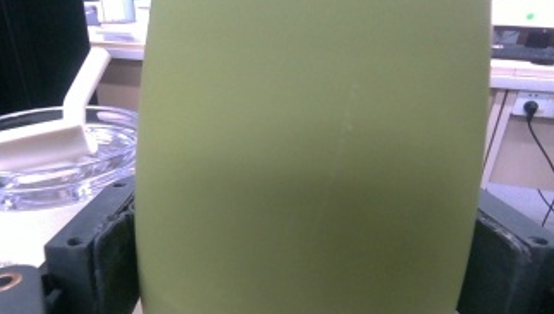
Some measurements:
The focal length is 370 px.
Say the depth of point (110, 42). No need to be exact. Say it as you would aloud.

One hundred sixty-one centimetres.

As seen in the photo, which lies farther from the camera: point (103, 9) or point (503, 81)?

Point (103, 9).

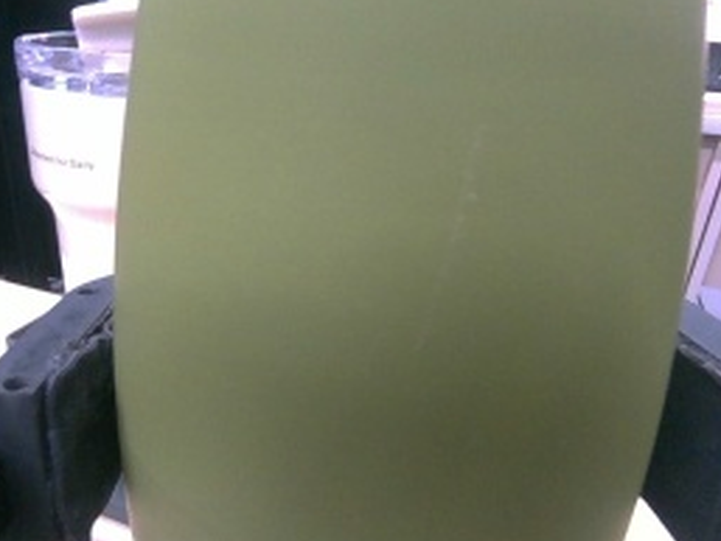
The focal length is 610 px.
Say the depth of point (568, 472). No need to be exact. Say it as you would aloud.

Six centimetres.

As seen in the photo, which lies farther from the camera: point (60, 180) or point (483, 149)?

Point (60, 180).

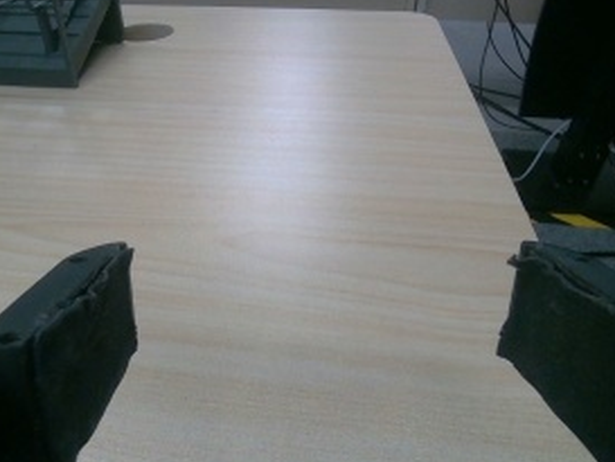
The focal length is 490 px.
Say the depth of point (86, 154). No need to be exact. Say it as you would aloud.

Twenty-five centimetres.

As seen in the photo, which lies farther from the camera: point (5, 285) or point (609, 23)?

Point (609, 23).

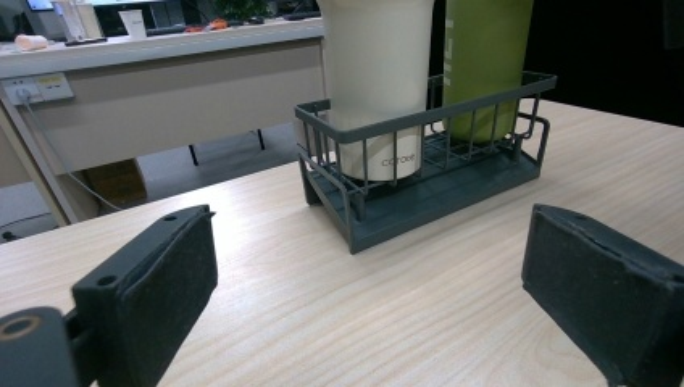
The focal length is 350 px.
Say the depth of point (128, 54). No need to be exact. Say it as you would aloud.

One hundred twenty-two centimetres.

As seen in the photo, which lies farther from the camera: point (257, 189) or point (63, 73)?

Point (63, 73).

